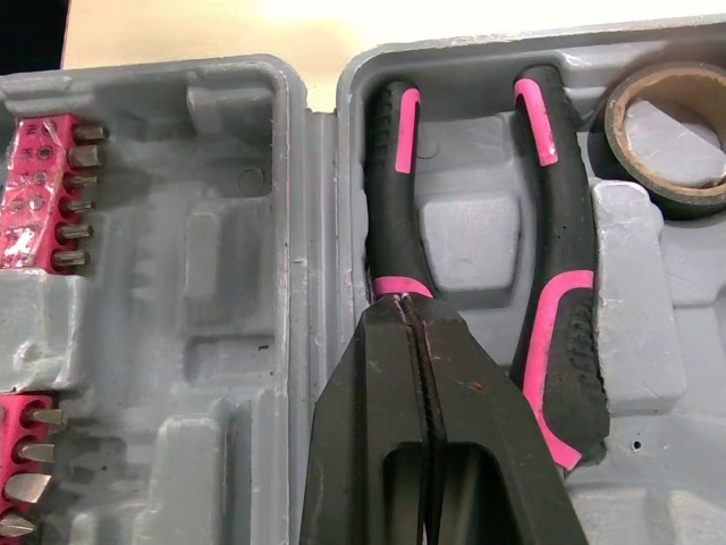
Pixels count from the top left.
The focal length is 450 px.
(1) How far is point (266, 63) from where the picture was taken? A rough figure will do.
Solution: I'd estimate 12 cm.
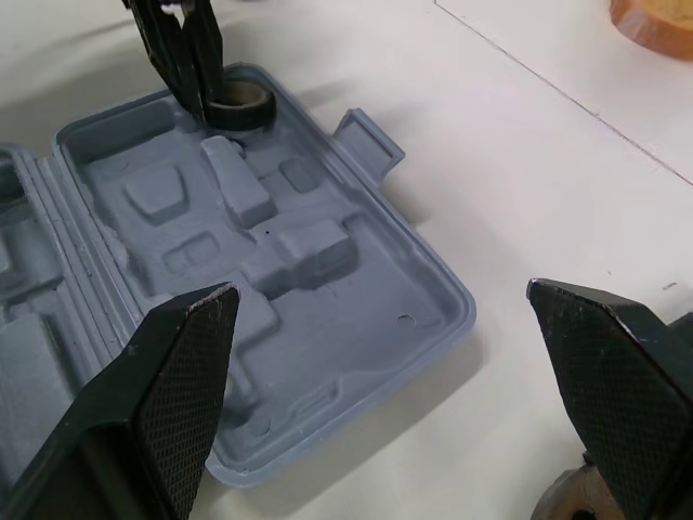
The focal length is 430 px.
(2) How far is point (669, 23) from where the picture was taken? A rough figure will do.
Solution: I'd estimate 31 cm.
